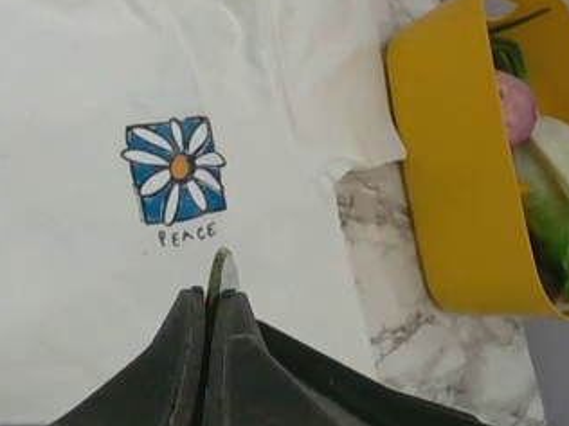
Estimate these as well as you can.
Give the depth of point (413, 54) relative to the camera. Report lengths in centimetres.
roughly 65.1 centimeters

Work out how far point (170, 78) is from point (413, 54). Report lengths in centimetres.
roughly 25.8 centimeters

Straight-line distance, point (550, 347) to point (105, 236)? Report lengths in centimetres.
roughly 58.2 centimeters

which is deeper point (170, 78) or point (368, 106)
point (368, 106)

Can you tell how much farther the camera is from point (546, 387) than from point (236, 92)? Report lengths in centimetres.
roughly 29.4 centimeters

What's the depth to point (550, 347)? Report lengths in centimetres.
roughly 81.9 centimeters

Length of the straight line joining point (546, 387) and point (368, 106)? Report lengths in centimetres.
roughly 41.6 centimeters

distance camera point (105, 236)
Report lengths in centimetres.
roughly 43.7 centimeters

